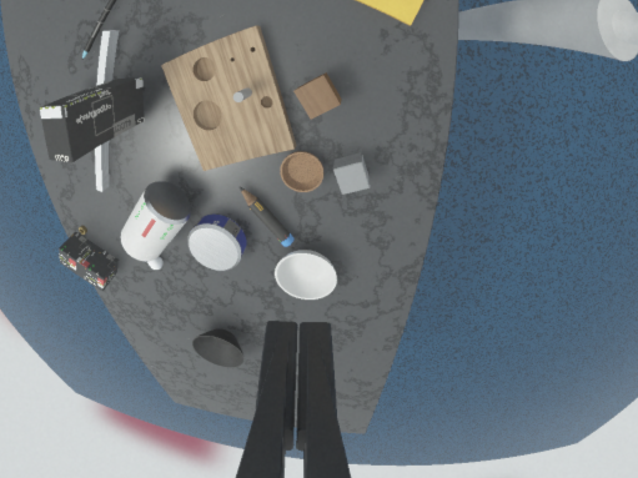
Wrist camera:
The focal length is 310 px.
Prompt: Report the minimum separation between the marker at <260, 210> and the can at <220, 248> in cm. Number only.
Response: 3.8

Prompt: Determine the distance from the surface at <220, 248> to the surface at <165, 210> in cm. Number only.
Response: 9.7

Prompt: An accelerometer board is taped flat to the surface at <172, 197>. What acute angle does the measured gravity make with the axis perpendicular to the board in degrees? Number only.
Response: 90

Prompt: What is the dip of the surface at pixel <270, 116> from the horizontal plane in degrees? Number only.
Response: 0

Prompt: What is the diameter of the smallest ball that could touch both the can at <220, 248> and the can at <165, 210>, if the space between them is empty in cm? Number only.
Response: 1.4

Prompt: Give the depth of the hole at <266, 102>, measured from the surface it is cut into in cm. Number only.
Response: 0.9

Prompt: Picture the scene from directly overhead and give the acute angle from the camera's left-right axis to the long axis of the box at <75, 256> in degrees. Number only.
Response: 34

